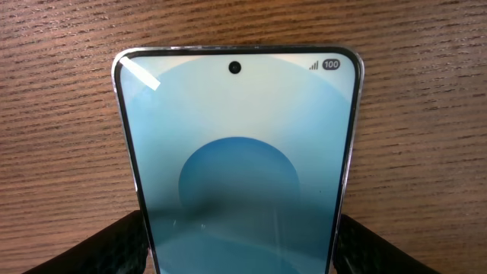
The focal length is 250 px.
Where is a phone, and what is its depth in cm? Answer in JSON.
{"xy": [239, 113], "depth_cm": 7.5}
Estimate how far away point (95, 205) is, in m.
0.099
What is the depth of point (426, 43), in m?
0.076
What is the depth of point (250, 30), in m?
0.074
